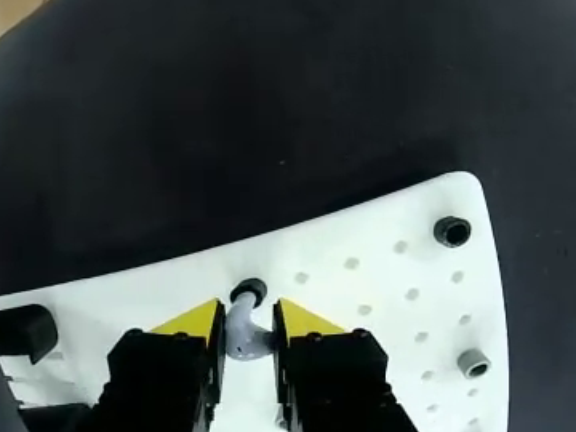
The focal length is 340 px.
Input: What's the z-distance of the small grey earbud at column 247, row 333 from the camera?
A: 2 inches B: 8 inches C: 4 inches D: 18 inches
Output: C
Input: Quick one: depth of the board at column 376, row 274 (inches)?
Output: 5 inches
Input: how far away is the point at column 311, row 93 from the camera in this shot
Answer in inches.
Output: 5 inches
